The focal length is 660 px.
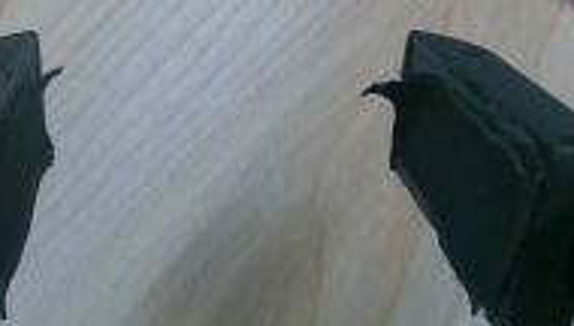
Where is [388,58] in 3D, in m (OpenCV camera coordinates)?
(0.023, -0.025, 0.160)

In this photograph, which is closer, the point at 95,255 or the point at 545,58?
the point at 95,255

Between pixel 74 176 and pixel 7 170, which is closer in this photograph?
pixel 7 170

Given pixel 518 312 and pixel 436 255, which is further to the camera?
pixel 436 255

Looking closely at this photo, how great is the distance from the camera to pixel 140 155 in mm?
148

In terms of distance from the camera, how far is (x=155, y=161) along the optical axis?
0.485 ft

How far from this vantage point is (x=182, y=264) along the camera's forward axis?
0.14 m

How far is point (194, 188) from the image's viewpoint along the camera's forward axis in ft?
0.48

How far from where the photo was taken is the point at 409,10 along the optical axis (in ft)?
0.54

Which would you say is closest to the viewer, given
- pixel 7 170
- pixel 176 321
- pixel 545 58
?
pixel 7 170

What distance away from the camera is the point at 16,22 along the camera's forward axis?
15.8 cm

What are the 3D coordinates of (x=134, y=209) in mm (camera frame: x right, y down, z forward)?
(-34, 10, 144)

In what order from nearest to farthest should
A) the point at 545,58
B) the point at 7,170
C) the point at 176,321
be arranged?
the point at 7,170 < the point at 176,321 < the point at 545,58

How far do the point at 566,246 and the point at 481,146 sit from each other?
0.01 metres

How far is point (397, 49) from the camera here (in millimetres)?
161

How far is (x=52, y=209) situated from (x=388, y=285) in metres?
0.07

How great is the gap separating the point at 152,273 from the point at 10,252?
59mm

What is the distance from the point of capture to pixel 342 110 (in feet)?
0.51

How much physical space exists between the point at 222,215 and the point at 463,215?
0.210ft

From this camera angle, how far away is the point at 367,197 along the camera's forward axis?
148 mm

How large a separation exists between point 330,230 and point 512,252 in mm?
65

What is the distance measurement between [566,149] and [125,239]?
9.3cm

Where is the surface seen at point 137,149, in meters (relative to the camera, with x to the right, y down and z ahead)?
(-0.035, -0.003, 0.148)
